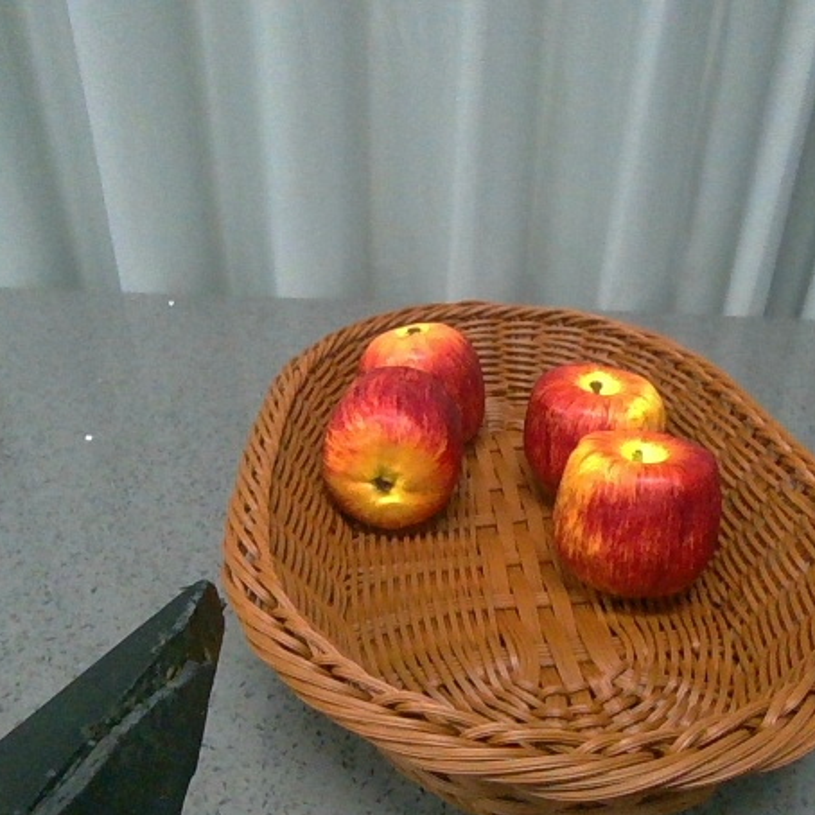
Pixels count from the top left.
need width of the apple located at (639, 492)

Roughly 6.5 centimeters.

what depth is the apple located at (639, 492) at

Roughly 27.0 centimeters.

